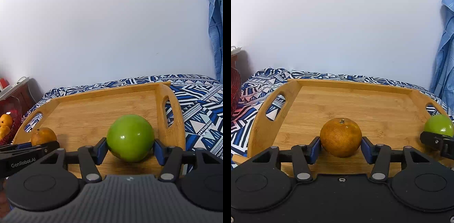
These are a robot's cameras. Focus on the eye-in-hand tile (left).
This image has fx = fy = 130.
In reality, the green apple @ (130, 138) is 4.9 centimeters wide.
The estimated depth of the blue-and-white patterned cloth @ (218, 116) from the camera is 21.7 centimeters.
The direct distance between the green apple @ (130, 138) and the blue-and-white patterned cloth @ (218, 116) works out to 20.6 centimeters.
